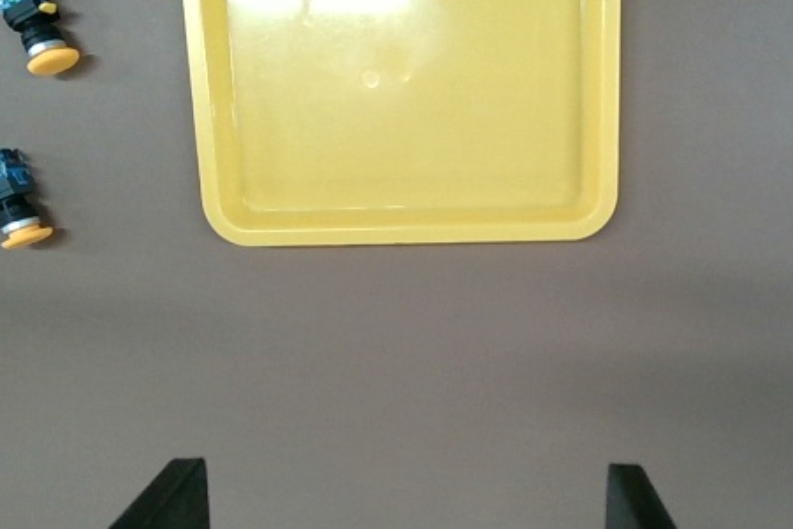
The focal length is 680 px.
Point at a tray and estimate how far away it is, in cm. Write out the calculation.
Pixel: (405, 53)
Edge pixels: (191, 71), (618, 62)
Span in the image = √((618 - 191)² + (71 - 62)²) = 427 px
Physical span ≈ 33.7 cm
Depth = focal length · physical span / span in the image = 680 · 33.7 / 427 = 53.7 cm
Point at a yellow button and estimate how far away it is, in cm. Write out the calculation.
Pixel: (57, 60)
Edge pixels: (29, 69), (77, 53)
Span in the image = √((77 - 29)² + (69 - 53)²) = 51 px
Physical span ≈ 3.8 cm
Depth = focal length · physical span / span in the image = 680 · 3.8 / 51 = 50.7 cm
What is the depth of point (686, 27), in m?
0.536
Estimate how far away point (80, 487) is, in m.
0.631
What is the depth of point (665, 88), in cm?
54.5
